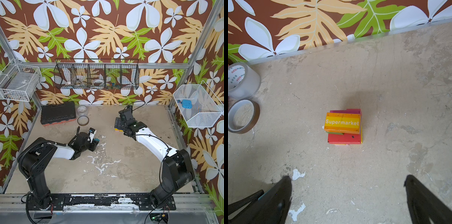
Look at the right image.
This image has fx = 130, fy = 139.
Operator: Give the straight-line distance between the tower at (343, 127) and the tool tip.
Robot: 112 millimeters.
